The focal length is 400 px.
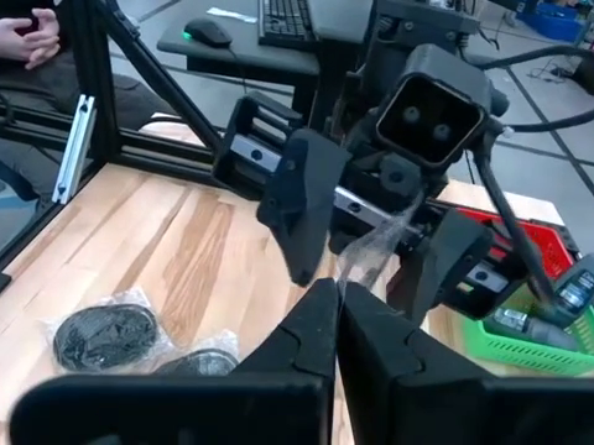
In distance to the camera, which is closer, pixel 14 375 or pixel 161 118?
pixel 14 375

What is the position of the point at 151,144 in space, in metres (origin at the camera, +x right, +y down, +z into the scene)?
(-0.236, -0.127, 0.651)

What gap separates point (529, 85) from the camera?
160.17 inches

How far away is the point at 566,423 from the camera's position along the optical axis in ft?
0.118

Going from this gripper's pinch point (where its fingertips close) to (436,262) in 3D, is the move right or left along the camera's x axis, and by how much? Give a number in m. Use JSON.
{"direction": "right", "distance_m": 0.054}

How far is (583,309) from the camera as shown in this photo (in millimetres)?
467

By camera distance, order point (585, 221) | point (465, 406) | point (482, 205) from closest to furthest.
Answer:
point (465, 406) < point (482, 205) < point (585, 221)

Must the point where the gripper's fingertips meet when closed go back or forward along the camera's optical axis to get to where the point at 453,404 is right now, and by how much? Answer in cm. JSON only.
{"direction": "back", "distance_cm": 6.7}

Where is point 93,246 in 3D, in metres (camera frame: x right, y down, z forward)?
(-0.253, 0.030, 0.498)

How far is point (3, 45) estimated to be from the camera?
39.57 inches

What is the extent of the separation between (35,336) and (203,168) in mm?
323

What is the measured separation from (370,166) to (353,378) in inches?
6.16

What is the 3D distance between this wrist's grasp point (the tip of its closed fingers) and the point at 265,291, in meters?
0.391

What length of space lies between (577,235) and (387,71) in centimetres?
250.7

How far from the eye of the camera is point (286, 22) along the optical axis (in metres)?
1.009

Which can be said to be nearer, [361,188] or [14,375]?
[361,188]

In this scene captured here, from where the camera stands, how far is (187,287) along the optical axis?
0.476 m

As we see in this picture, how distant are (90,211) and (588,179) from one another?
3.211m

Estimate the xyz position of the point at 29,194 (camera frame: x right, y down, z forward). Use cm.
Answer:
(-71.8, -7.5, 107.2)

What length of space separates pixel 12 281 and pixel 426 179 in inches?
17.78

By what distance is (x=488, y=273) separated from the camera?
0.224 meters

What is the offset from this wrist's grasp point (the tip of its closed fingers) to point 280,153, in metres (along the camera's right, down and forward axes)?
(-0.020, -0.057, 0.112)

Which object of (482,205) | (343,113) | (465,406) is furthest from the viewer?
(482,205)

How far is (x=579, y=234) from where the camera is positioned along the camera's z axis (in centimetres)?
224.9

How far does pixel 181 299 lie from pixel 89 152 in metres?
0.310

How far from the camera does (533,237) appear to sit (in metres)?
0.588

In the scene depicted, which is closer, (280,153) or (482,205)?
(280,153)
